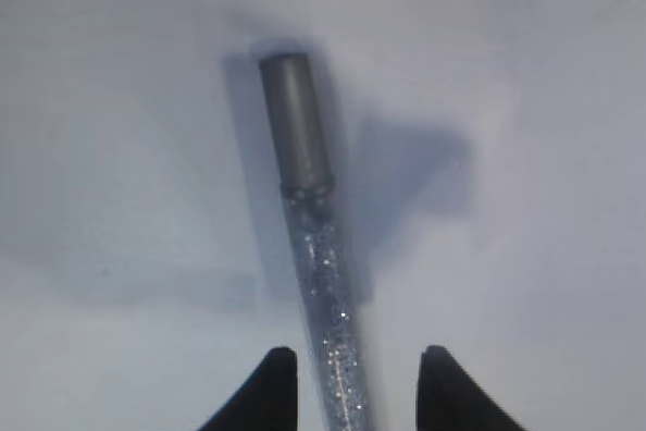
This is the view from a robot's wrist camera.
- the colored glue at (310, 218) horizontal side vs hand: left
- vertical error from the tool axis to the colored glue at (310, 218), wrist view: 1.2 inches up
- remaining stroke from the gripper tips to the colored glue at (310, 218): 1.1 inches
